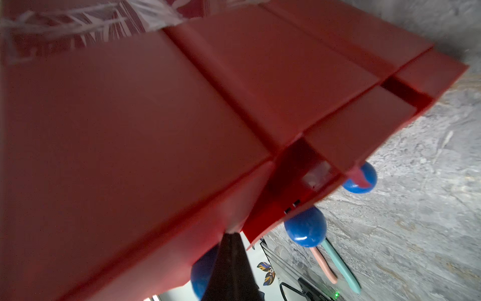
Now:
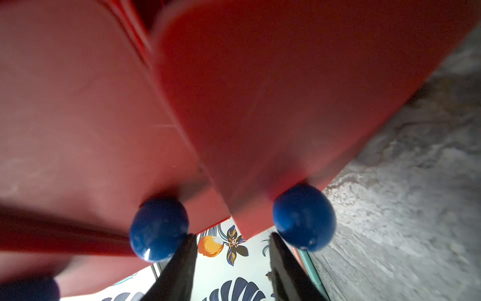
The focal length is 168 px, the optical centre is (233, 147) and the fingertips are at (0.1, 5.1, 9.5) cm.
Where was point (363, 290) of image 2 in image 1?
[366, 218]
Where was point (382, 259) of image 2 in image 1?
[382, 187]
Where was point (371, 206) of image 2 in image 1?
[377, 157]
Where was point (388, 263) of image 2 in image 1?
[387, 188]
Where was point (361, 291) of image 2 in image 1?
[364, 220]
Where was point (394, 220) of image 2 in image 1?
[391, 160]
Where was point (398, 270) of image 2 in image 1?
[392, 189]
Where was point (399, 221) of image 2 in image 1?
[394, 159]
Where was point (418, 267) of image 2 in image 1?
[404, 180]
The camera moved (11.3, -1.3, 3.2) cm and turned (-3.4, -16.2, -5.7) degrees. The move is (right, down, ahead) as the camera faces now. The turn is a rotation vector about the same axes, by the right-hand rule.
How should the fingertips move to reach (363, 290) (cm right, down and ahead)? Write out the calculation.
Match in image 1: (366, 218)
Lens distortion: small
Corrected for the turn = (366, 218) rotated by (3.4, 16.2, 5.7) degrees = (451, 247)
Shift in x = 451 - 363 = 88 px
Pixels from centre = 451 - 233 = 218 px
Depth = (focal length * move right - pixels from centre * move ahead) / shift = (168 * 11.3 - 218 * 3.2) / 88 = (1898.4 - 697.6) / 88 = 1200.8 / 88 = 13.6 cm
Right of the camera ≈ 10.6 cm
Down from the camera ≈ 10.8 cm
Offset = (right, down, depth) - fingertips = (10.6, 10.8, 13.6) - (0.1, 5.1, 9.5) = (10.5, 5.7, 4.1) cm
Between the fingers? no
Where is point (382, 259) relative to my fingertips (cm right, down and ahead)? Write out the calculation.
Match in image 1: (382, 187)
Lens distortion: small
Corrected for the turn = (382, 187) rotated by (3.4, 16.2, 5.7) degrees = (487, 213)
Shift in x = 487 - 382 = 105 px
Pixels from centre = 487 - 233 = 254 px
Depth = (focal length * move right - pixels from centre * move ahead) / shift = (168 * 11.3 - 254 * 3.2) / 105 = (1898.4 - 812.8) / 105 = 1085.6 / 105 = 10.3 cm
Right of the camera ≈ 9.1 cm
Down from the camera ≈ 6.4 cm
Offset = (right, down, depth) - fingertips = (9.1, 6.4, 10.3) - (0.1, 5.1, 9.5) = (9.0, 1.3, 0.8) cm
Between the fingers? no
